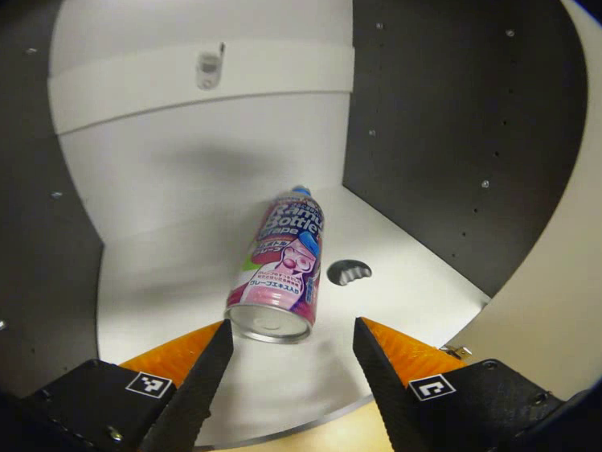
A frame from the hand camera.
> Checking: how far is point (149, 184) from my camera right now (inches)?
10.2
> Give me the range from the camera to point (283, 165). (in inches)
13.1
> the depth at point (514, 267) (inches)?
6.7
